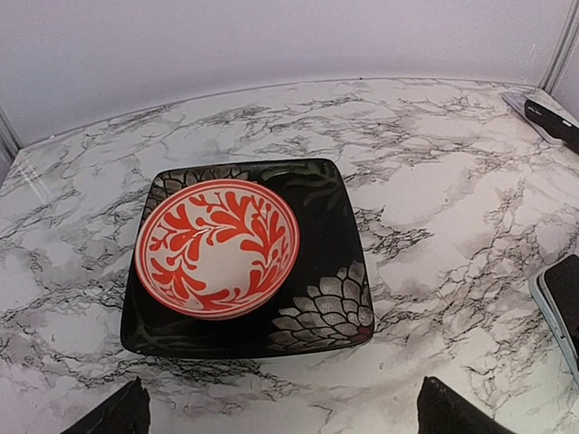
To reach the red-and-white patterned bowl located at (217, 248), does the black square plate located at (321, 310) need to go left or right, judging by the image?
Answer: Left
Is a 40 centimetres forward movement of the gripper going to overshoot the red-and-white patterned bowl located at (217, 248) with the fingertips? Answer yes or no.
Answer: Yes
